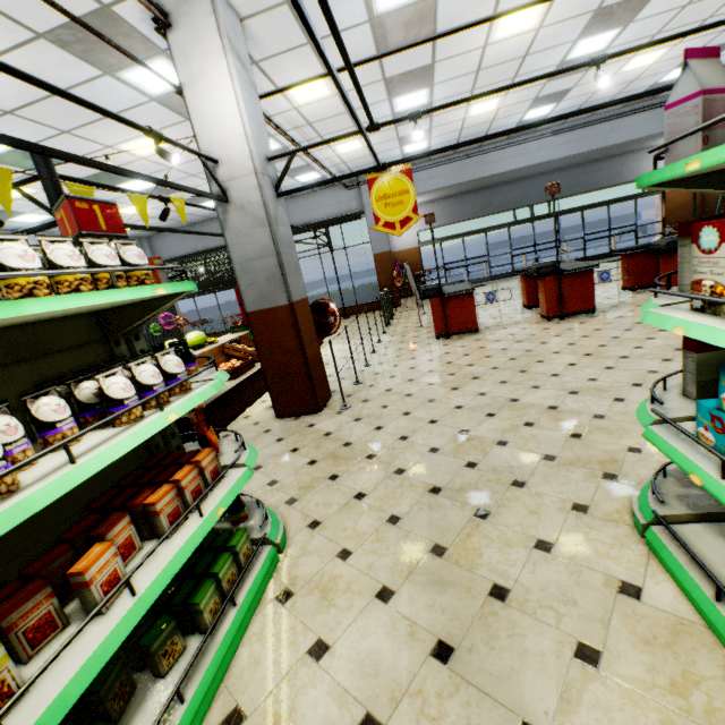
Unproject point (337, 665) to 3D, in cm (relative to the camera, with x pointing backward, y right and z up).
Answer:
(-176, -12, -147)

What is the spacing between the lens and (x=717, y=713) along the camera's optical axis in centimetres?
132

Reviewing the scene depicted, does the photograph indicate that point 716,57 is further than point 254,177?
No

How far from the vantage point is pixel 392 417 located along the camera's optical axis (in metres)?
4.42

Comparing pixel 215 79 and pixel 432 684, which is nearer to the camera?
pixel 432 684

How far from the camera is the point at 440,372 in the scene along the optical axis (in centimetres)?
570

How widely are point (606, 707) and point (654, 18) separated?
400 inches

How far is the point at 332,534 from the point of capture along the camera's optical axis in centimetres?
265

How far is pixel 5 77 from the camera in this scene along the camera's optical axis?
4578mm

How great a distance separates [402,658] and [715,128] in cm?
276

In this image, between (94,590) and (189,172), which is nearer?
(94,590)

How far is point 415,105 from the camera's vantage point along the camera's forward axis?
814cm

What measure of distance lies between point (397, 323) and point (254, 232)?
693cm

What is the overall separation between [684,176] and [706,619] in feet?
6.14

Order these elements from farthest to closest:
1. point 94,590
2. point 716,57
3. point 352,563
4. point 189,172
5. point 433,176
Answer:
point 433,176, point 189,172, point 352,563, point 716,57, point 94,590

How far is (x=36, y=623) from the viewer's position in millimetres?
1282

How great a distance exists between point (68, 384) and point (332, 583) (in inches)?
70.7

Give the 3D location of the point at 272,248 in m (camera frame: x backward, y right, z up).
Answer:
(-4.50, -1.12, 1.41)

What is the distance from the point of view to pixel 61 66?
459 cm

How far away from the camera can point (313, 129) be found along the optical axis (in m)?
8.23

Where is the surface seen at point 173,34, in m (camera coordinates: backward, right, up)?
(-4.02, -2.09, 3.63)

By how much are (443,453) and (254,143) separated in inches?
161

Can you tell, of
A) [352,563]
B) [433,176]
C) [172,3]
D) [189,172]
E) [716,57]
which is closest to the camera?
[716,57]
